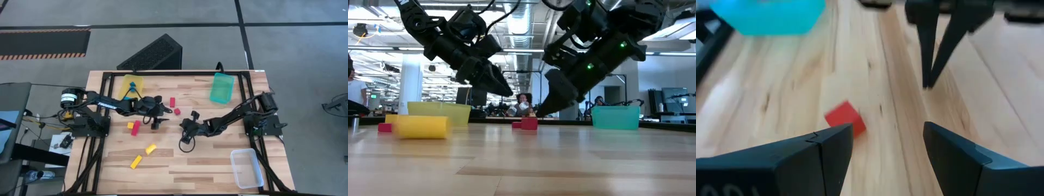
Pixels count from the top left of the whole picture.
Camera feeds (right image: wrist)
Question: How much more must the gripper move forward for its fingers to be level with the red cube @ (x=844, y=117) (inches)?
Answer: 2.6 inches.

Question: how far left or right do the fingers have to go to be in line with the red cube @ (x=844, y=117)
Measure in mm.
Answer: 39 millimeters to the left.

